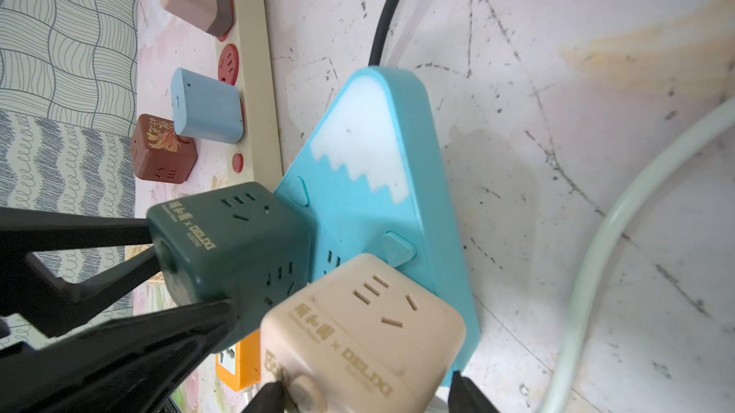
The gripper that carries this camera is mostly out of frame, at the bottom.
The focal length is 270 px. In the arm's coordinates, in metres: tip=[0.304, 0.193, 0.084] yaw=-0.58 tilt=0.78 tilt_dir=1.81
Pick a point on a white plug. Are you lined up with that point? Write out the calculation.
White plug: pixel (364, 339)
Going straight down, the gripper lands at: (365, 394)
Offset right in the image ≈ 0.006 m
Offset up in the image ≈ 0.020 m
Image right, in the arm's axes = (cos(yaw), sin(yaw)) = (cos(-0.58), sin(-0.58)) = (0.836, -0.548)
Image up, in the arm's axes = (-sin(yaw), cos(yaw)) = (0.548, 0.836)
Move = offset right × image right + offset up × image up = 0.006 × (0.836, -0.548) + 0.020 × (0.548, 0.836) = (0.016, 0.013) m
Goal = tip + move = (0.304, 0.193) + (0.016, 0.013) = (0.320, 0.206) m
Length of the move = √(0.016² + 0.013²) = 0.021 m
Lined up (within 0.02 m)? 0.021 ≥ 0.02, so no
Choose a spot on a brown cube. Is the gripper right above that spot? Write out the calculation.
Brown cube: pixel (163, 151)
Going straight down, the gripper lands at: (365, 394)
Offset right in the image ≈ -0.336 m
Offset up in the image ≈ 0.157 m
Image right, in the arm's axes = (cos(yaw), sin(yaw)) = (cos(-0.58), sin(-0.58)) = (0.836, -0.548)
Image up, in the arm's axes = (-sin(yaw), cos(yaw)) = (0.548, 0.836)
Move = offset right × image right + offset up × image up = -0.336 × (0.836, -0.548) + 0.157 × (0.548, 0.836) = (-0.195, 0.315) m
Goal = tip + move = (0.304, 0.193) + (-0.195, 0.315) = (0.109, 0.508) m
Length of the move = √((-0.195)² + 0.315²) = 0.370 m
Lined up (within 0.02 m)? 0.370 ≥ 0.02, so no
